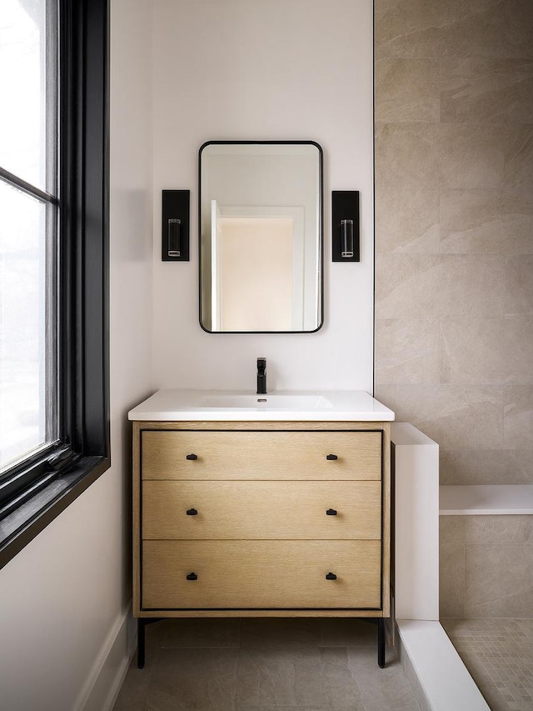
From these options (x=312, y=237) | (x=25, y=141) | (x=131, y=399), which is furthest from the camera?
(x=312, y=237)

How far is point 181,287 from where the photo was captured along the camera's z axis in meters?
2.23

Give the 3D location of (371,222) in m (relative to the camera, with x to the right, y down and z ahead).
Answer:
(0.47, -0.59, 2.23)

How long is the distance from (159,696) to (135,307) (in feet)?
4.34

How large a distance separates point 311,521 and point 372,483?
0.80 feet

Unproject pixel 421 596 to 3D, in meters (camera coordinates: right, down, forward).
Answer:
(0.56, 0.87, 1.80)

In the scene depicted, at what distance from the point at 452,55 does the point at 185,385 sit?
1.88 m

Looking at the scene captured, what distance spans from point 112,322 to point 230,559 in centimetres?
89

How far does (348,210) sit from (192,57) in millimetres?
961

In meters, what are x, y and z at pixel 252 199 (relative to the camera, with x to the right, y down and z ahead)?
(-0.06, -0.68, 2.18)

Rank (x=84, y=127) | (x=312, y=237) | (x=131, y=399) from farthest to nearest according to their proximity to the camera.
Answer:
(x=312, y=237) → (x=131, y=399) → (x=84, y=127)

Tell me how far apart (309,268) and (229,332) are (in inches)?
17.8

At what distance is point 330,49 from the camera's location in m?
2.21

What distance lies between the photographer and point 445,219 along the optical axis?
7.28 ft

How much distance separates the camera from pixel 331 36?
7.23 feet

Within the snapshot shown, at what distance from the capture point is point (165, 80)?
7.23 ft

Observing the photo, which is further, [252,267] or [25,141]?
[252,267]

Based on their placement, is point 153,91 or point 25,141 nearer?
point 25,141

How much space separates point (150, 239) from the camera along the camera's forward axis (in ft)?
7.12

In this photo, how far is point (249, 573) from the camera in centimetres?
170

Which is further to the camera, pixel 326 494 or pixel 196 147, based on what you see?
pixel 196 147

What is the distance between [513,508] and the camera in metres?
1.98

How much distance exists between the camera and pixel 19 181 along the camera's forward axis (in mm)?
1172
